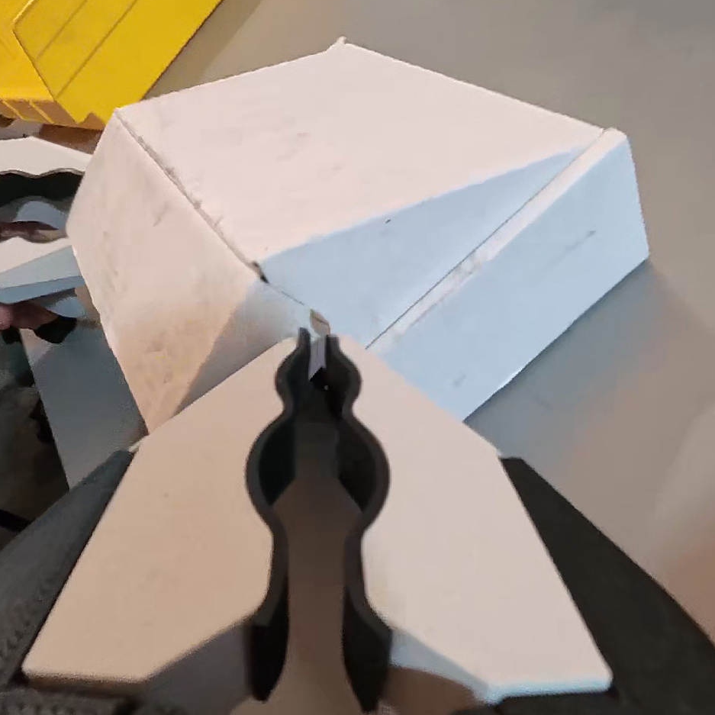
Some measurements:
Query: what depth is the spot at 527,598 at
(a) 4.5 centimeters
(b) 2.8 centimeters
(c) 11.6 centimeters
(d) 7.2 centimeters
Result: d
